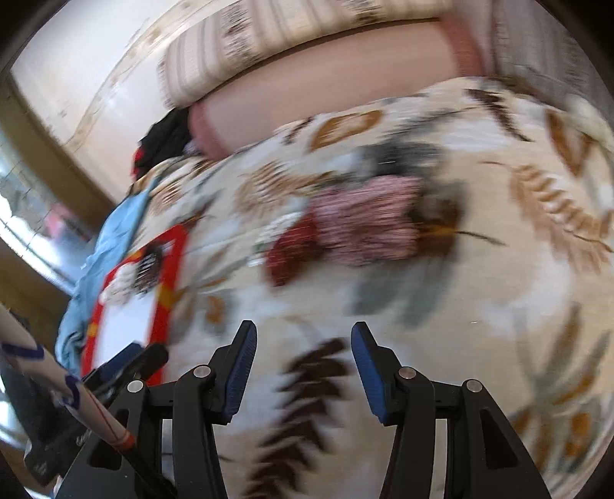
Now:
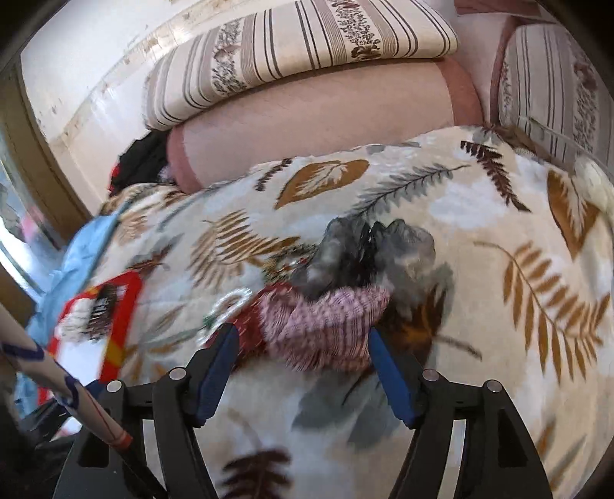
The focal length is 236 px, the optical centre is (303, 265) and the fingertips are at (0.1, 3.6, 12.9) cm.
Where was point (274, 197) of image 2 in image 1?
[304, 146]
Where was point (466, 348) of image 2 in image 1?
[485, 238]
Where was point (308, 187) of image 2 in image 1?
[334, 135]
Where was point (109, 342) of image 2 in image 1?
[161, 289]
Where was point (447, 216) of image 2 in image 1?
[458, 145]
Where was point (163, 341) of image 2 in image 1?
[214, 276]
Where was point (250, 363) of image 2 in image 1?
[303, 271]
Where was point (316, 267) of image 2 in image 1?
[354, 182]
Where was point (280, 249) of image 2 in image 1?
[318, 181]
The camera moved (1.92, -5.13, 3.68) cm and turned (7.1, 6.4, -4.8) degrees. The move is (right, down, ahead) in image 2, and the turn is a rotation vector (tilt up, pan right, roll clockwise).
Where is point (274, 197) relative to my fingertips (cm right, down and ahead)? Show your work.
In image 1: (304, 146)
Lens distortion: too large to triangulate
Estimated depth ≈ 35.0 cm
Right of the camera ≈ -4.4 cm
Down from the camera ≈ -10.5 cm
From the fingertips = (right, down, depth) − fingertips = (-4.4, -10.5, 35.0) − (0.1, 3.6, 12.9) = (-4.5, -14.1, 22.1) cm
If I closed now, would that point be between the fingertips? no
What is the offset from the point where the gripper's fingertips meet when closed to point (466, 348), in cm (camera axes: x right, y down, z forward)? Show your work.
In image 1: (485, 238)
Lens distortion: too large to triangulate
Estimated depth ≈ 13.6 cm
Right of the camera ≈ 12.1 cm
Down from the camera ≈ 6.1 cm
From the fingertips = (right, down, depth) − fingertips = (12.1, 6.1, 13.6) − (0.1, 3.6, 12.9) = (12.0, 2.5, 0.7) cm
If I closed now, would that point be between the fingertips? no
